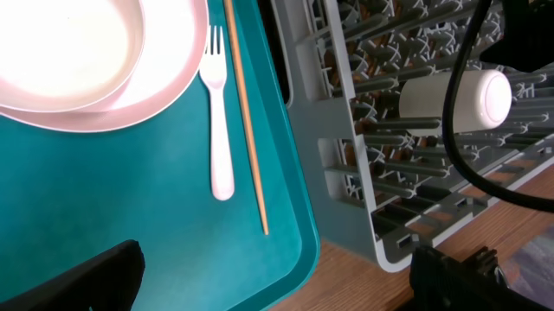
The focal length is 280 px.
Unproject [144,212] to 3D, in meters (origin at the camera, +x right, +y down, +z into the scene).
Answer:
(-0.118, 0.049, 0.248)

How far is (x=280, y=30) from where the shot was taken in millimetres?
253

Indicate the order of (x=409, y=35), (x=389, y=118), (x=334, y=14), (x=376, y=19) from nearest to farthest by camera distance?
(x=334, y=14)
(x=376, y=19)
(x=389, y=118)
(x=409, y=35)

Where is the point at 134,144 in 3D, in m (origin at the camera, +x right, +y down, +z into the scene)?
(-0.122, -0.010, 0.240)

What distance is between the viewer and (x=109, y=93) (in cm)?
21.9

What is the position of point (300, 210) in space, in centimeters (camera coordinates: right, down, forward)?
(2.6, 6.0, 31.4)

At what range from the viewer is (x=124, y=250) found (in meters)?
0.084

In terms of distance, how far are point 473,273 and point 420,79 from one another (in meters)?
0.290

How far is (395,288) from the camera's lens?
0.406 meters

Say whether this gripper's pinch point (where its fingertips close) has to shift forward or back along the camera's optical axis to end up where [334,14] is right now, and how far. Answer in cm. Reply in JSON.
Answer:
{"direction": "forward", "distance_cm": 10.5}

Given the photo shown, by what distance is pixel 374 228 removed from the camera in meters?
0.243

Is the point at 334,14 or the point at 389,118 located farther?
the point at 389,118

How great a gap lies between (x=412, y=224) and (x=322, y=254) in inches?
4.35

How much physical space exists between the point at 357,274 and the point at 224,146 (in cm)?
25.1

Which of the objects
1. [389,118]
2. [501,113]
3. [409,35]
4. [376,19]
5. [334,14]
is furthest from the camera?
[409,35]

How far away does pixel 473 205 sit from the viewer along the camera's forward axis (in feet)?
1.033

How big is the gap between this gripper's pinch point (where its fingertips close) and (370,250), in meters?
0.184

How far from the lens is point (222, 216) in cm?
28.0

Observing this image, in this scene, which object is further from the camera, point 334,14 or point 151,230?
point 151,230

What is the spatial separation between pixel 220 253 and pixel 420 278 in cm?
22.6

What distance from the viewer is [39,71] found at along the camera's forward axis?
20.4cm

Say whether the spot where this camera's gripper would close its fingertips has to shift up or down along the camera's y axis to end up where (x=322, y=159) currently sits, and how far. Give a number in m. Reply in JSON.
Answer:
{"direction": "up", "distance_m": 0.031}

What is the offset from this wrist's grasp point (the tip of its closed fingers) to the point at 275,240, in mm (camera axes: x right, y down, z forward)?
(-1, 59, 215)

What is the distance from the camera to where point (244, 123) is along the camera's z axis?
0.279 m

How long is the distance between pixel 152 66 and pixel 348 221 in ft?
0.731

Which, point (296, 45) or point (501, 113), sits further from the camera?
point (501, 113)

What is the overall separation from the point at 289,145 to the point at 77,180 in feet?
0.623
